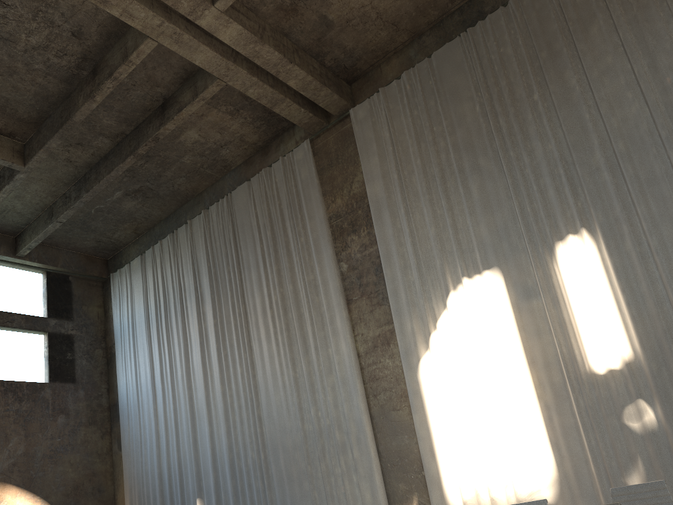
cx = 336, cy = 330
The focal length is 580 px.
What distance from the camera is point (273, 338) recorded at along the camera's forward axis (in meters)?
12.0

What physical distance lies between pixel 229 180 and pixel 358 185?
402 cm

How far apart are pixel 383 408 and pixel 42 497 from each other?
893 cm

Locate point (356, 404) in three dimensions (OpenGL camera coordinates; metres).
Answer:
(0.36, -1.33, -10.40)

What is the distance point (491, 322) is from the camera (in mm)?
9022

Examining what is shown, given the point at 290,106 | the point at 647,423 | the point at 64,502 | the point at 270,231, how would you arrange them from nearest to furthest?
the point at 647,423
the point at 290,106
the point at 270,231
the point at 64,502

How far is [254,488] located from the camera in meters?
11.7

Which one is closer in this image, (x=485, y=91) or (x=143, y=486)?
(x=485, y=91)

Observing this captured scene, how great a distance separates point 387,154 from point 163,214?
705 centimetres

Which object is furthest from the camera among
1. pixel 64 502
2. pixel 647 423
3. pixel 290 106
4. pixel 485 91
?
pixel 64 502

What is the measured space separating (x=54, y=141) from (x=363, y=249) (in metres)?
6.26

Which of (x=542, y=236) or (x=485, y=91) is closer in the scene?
(x=542, y=236)

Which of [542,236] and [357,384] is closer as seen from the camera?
[542,236]

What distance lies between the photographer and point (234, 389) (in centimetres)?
1246

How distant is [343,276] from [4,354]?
34.9 m

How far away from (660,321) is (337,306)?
5469 mm

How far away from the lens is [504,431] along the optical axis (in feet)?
28.3

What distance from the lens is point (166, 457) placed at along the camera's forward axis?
44.7ft

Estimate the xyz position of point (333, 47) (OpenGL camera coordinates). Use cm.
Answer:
(-5, 526, -1072)

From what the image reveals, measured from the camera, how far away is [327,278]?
11273mm

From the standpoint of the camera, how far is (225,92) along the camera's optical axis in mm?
11343

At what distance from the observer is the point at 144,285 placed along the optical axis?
49.8 feet

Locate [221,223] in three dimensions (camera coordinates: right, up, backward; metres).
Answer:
(-2.70, 2.51, -13.52)
